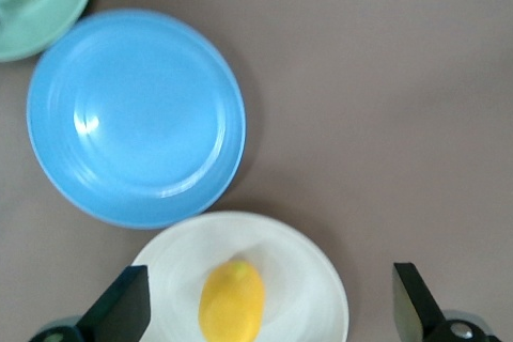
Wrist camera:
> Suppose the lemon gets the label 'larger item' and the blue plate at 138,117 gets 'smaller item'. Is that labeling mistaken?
Yes
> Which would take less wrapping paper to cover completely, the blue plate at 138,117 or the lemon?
The lemon
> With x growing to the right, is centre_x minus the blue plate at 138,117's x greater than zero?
Yes
